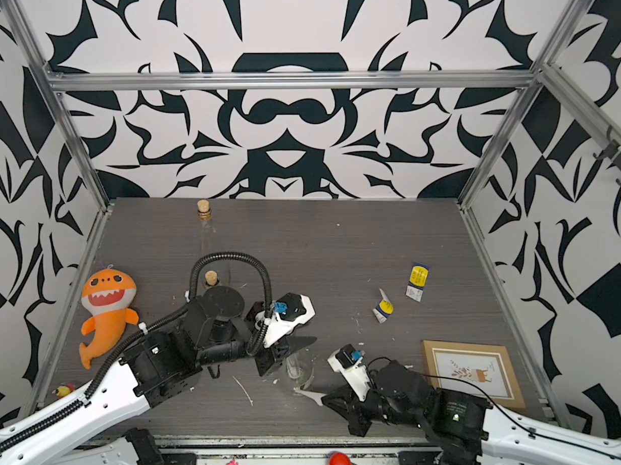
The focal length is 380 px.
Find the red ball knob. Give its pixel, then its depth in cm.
(340, 464), 73.9 cm
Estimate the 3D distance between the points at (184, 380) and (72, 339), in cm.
60.7
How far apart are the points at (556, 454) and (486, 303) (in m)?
0.570
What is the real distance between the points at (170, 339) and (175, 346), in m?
0.012
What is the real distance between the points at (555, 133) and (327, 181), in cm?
58.3
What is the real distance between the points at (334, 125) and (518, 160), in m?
0.501
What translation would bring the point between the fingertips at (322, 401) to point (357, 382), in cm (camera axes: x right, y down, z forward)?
5.3, -6.3, -7.1
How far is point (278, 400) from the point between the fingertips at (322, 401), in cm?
13.0
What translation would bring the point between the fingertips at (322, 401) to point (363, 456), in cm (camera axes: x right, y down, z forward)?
8.7, 12.5, 2.8
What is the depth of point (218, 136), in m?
1.083
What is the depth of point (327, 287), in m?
1.025
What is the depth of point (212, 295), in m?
0.505
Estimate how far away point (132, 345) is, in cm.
50.5
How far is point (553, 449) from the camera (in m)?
0.505
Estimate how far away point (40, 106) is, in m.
0.957
